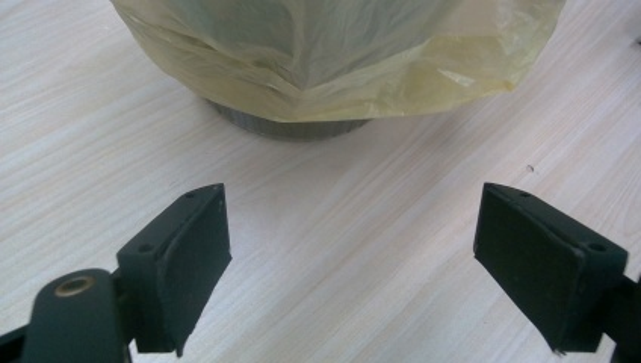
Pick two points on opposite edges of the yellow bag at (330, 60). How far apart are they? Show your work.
Real size ≈ 18.4 cm
Edges: (154, 60), (532, 60)
Size in pixels = 532 - 154 = 378 px
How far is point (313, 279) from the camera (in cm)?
20.5
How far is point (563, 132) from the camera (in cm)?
27.1
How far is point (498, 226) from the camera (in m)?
0.091
